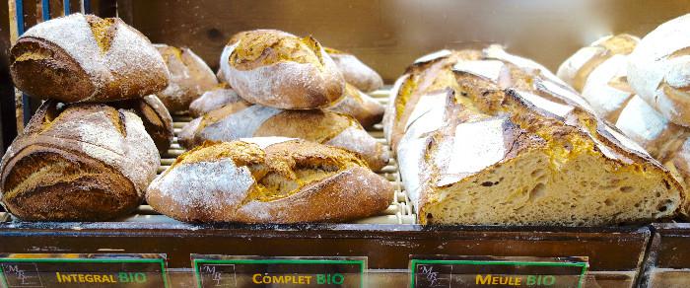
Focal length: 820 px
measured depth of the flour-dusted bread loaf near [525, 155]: 87.1 centimetres
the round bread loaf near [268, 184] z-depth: 92.5 centimetres
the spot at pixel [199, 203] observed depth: 88.7 centimetres
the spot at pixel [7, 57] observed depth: 102.4 centimetres
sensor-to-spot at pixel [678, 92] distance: 95.1 centimetres
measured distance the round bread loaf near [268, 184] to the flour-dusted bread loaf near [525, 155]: 28.7 centimetres
